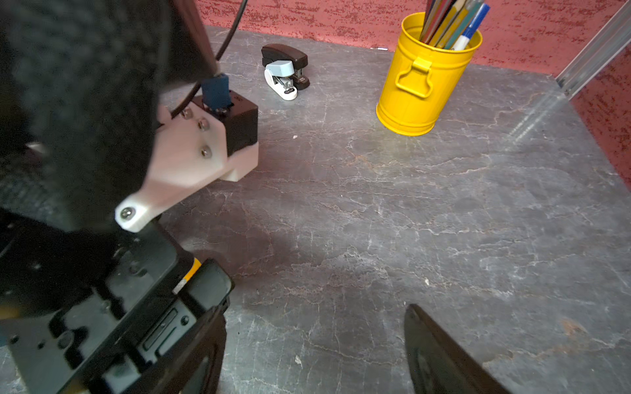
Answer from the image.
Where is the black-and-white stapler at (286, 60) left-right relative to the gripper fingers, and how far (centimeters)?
left 4.3 centimeters

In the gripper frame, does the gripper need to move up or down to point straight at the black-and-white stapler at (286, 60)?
up

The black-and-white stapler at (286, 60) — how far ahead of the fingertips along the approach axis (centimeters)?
approx. 33.1 centimeters

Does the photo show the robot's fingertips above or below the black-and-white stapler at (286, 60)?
below

